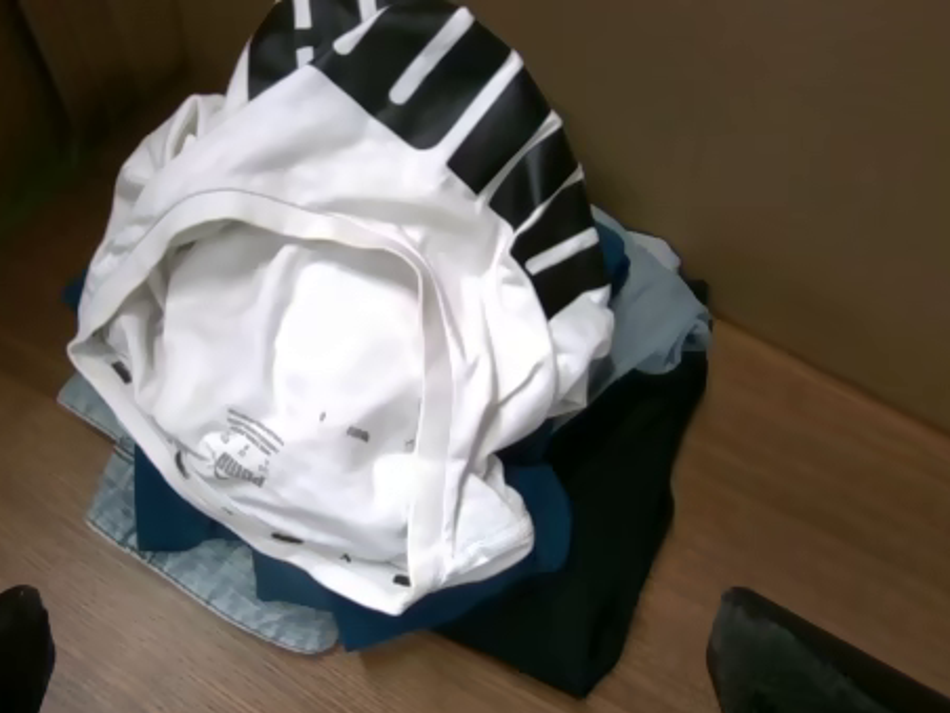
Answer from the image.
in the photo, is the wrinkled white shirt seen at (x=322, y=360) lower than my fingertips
No.
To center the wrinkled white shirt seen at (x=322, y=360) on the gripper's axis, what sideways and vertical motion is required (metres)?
Go 0.025 metres left and 0.040 metres down.
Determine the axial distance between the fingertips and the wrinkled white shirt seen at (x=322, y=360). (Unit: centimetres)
Approx. 17.7 centimetres.
